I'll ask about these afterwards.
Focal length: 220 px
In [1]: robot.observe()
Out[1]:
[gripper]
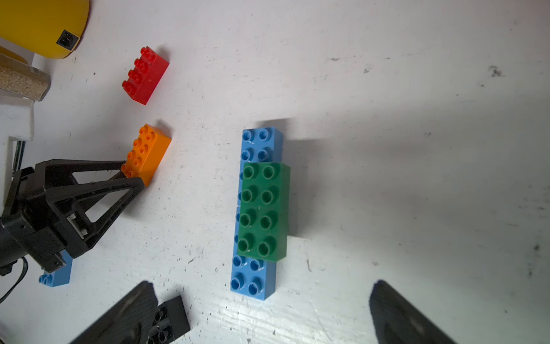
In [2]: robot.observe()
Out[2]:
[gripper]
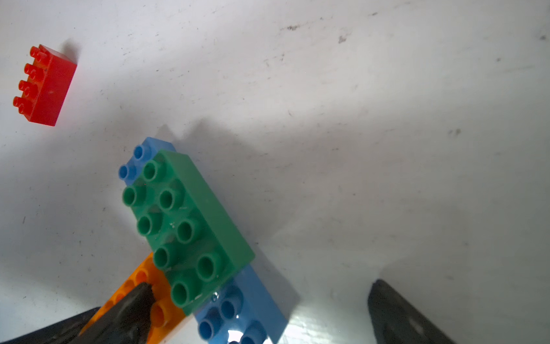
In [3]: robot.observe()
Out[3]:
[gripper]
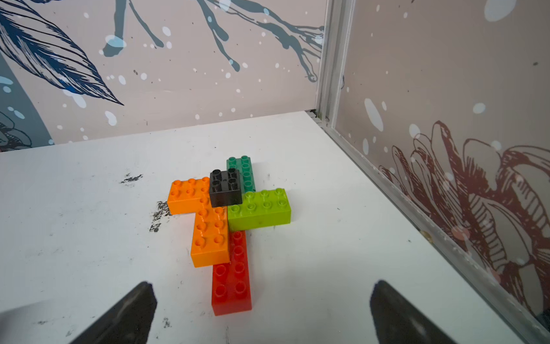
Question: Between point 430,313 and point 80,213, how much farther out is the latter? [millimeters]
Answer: 69 mm

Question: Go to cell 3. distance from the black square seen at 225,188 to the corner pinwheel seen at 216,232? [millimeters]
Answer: 42 mm

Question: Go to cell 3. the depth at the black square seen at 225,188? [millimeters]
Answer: 222 mm

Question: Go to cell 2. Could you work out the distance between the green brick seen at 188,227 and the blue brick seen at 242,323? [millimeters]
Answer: 49 mm

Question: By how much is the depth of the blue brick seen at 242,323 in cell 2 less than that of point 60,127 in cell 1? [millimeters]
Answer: 284 mm

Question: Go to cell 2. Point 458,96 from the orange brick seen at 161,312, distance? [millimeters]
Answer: 152 mm

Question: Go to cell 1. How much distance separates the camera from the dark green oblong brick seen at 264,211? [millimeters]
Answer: 156 mm

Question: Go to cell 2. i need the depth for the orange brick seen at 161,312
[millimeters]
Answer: 92 mm

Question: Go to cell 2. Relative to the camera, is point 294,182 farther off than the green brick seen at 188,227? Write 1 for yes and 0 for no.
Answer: 1

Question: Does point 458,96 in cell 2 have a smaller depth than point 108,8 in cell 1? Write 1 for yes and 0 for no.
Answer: 1

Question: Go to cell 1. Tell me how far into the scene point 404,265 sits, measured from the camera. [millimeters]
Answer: 152 mm

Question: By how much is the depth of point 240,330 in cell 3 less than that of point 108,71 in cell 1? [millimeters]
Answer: 168 mm

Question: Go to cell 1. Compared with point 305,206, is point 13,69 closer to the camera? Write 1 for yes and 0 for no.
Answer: 0

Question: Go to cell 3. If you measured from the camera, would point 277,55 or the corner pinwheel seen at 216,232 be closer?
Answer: the corner pinwheel seen at 216,232

